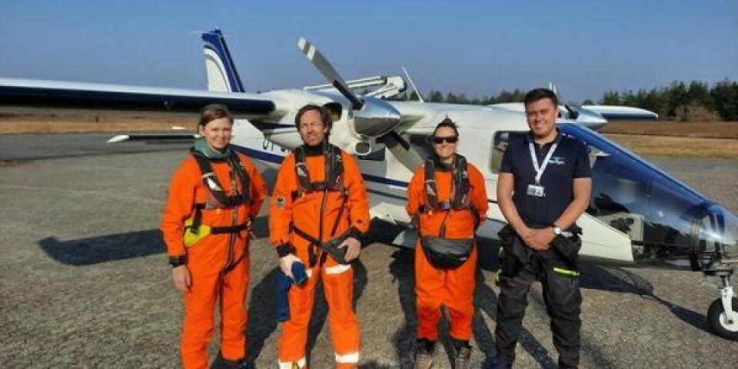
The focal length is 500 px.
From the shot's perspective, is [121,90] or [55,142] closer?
[121,90]

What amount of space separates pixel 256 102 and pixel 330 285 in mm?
3614

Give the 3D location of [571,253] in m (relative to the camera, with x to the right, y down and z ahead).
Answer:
(1.30, 0.44, 3.18)

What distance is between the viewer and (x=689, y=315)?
488 centimetres

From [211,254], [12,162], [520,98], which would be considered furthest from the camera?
[520,98]

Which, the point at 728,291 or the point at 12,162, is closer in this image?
the point at 728,291

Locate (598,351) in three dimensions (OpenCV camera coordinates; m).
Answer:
(1.89, 1.37, 4.07)

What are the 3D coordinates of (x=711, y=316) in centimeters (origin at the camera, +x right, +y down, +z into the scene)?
(303, 117, 439)

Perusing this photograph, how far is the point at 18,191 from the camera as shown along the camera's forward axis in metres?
12.3

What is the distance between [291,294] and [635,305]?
3750 mm

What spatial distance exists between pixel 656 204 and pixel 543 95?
195cm

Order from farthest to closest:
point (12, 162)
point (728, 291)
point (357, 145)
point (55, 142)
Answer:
point (55, 142)
point (12, 162)
point (357, 145)
point (728, 291)

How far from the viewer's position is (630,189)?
4527mm

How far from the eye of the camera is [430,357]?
12.2 feet

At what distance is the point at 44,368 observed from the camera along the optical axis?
3.73 meters

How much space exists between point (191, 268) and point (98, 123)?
230 feet

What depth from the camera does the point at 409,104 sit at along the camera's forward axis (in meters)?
6.35

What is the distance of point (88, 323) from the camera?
4.58 meters

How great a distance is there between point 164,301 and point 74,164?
56.0ft

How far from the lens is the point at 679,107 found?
5759 centimetres

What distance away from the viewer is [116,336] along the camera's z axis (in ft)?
14.1

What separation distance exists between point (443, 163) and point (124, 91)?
4021mm

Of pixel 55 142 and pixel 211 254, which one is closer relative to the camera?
pixel 211 254
